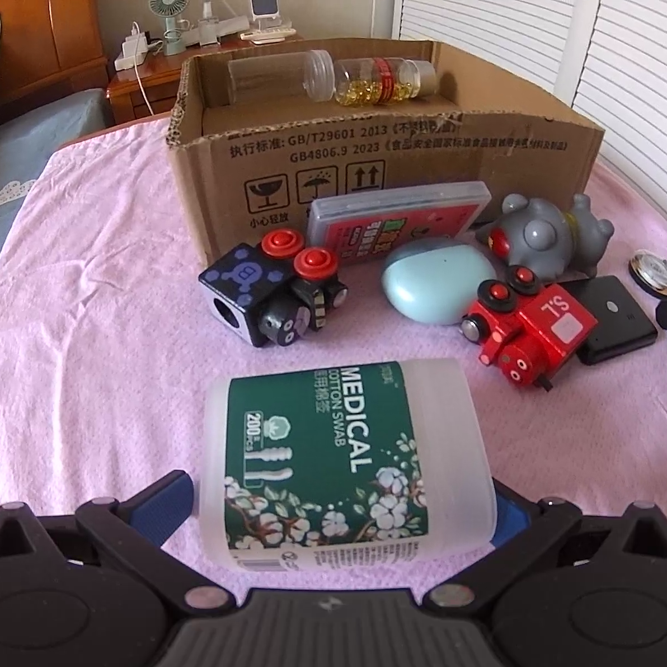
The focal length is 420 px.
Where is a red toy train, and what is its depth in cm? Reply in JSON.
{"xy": [528, 329], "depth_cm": 16.5}
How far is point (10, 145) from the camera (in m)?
0.552
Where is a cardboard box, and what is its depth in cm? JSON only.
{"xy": [251, 168], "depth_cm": 16.7}
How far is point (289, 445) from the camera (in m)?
0.116
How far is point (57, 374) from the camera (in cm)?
17.9
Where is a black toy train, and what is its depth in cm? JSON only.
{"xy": [279, 289], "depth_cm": 17.3}
